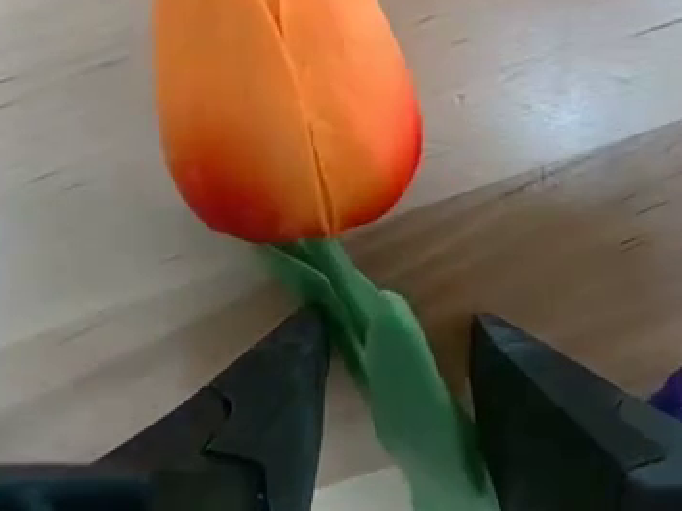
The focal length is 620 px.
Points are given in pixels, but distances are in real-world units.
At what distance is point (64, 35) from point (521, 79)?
0.063m

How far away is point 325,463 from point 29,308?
5.2cm

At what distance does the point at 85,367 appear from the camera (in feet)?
0.319

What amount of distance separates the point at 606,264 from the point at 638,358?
1.7 centimetres

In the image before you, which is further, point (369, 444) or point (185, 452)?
point (369, 444)

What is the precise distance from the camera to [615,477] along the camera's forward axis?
0.197ft

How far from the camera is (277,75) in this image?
7.8 cm

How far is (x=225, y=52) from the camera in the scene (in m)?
0.078

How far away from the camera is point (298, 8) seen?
0.078m

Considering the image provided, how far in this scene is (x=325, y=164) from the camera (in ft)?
0.267

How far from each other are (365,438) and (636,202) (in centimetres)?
5.5

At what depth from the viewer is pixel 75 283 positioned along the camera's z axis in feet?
0.307

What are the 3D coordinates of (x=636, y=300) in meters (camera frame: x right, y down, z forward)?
(0.045, 0.007, 0.094)

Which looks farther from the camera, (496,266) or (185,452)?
(496,266)

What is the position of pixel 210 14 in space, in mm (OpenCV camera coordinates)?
(-17, -31, 78)

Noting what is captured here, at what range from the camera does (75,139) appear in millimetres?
88
